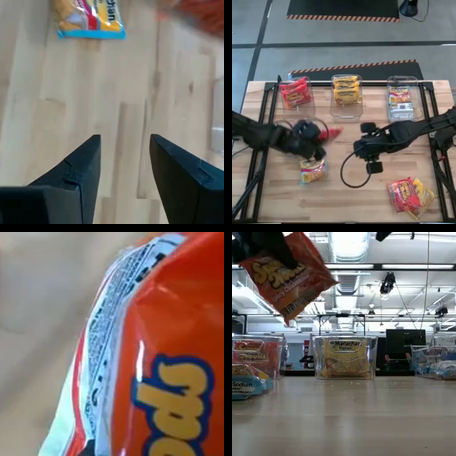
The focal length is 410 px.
What's the z-distance of pixel (134, 363) from the camera?
Options: 9.9 cm | 6.5 cm
Answer: 6.5 cm
What's the z-distance of the red packet located at (208, 408) from the camera?
Options: 3.9 cm | 6.1 cm
Answer: 6.1 cm
What's the z-distance of pixel (76, 252) from the camera?
Options: 65.9 cm | 29.4 cm | 44.0 cm | 98.6 cm
Answer: 44.0 cm
